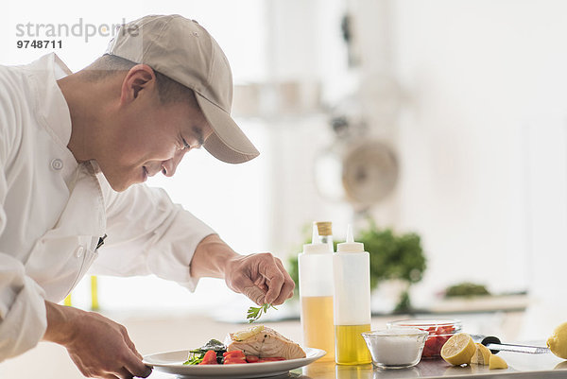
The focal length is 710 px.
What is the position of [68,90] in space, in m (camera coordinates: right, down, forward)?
(-0.37, -0.17, 1.21)

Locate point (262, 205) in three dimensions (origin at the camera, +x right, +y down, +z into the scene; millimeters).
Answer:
(-132, 100, 4422)

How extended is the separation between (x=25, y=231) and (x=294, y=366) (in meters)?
0.48

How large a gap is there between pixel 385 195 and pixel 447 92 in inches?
28.0

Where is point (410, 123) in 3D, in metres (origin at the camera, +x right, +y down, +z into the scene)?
(0.82, -0.43, 4.60)

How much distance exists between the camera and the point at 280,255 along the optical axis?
4414 millimetres

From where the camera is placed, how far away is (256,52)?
4.57 m

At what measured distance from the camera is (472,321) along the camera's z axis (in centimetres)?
307

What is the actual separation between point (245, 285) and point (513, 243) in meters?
2.42

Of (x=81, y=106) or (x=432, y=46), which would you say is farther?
(x=432, y=46)

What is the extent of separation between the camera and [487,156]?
3688 millimetres

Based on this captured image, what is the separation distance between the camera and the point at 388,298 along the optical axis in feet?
13.5

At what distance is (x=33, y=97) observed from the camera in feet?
3.82

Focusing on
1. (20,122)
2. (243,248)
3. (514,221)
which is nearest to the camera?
(20,122)

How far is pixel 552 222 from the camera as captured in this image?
2.97 metres

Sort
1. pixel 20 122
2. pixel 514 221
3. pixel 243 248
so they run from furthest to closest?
pixel 243 248 → pixel 514 221 → pixel 20 122

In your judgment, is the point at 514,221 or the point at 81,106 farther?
the point at 514,221

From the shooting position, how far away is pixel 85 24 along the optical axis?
4.24 ft

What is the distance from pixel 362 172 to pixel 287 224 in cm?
59

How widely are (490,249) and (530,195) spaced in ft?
2.06

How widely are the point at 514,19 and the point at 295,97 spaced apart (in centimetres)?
153

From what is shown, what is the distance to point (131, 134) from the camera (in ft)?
4.02

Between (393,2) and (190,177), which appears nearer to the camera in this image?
(190,177)
